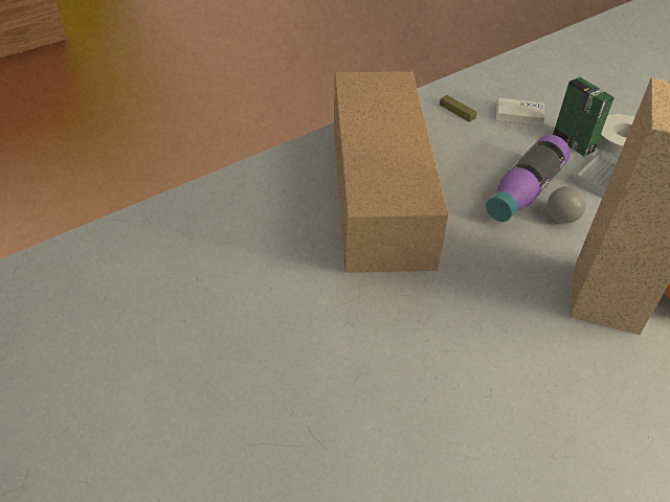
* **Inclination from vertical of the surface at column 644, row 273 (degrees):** 0
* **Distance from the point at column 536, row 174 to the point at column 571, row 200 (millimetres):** 48
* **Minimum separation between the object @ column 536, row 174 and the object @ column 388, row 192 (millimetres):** 61
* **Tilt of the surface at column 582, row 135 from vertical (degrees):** 0
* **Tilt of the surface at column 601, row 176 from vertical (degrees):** 90
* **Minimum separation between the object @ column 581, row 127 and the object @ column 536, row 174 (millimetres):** 43
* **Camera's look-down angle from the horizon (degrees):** 46
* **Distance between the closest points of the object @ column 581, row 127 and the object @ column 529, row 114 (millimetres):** 20
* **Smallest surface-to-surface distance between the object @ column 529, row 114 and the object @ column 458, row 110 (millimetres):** 26
